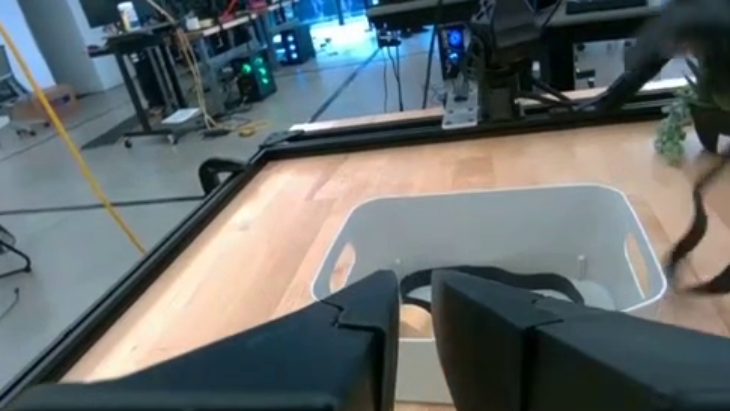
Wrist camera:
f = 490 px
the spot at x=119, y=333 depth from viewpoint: 435 millimeters.
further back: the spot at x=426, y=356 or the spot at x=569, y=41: The spot at x=569, y=41.
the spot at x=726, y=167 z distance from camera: 483 millimeters.
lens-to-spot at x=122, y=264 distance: 2421 millimeters.
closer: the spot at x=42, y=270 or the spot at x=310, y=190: The spot at x=310, y=190.
